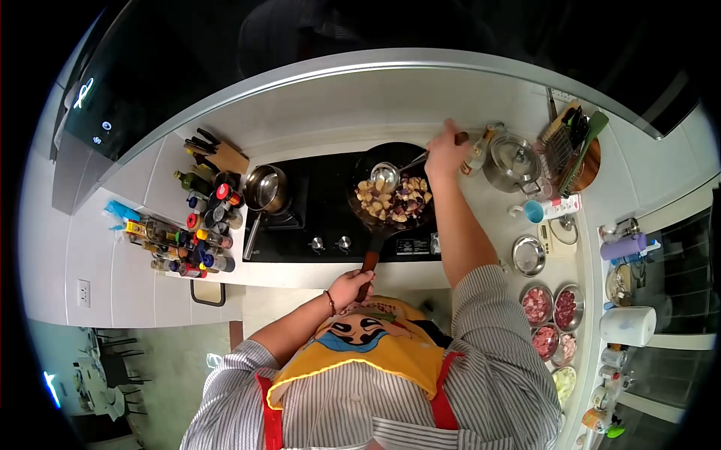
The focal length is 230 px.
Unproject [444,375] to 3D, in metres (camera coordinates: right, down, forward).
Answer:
(0.076, 0.147, 0.215)

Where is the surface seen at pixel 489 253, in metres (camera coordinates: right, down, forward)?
(0.211, 0.022, 0.393)

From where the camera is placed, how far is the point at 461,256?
40.2cm

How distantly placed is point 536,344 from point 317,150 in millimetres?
1147

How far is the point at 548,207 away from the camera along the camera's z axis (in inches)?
27.61

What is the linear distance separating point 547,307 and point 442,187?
671 mm

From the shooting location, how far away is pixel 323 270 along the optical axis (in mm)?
774

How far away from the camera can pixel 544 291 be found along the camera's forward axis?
0.682 meters

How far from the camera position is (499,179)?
783 mm

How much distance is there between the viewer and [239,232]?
2.851ft

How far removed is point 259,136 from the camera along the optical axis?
98.4 cm

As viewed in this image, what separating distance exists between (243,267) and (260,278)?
0.098 m

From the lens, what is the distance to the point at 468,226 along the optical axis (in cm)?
40.5

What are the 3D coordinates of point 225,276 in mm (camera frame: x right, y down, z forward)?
(-672, 161, 878)

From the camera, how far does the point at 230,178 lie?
35.07 inches
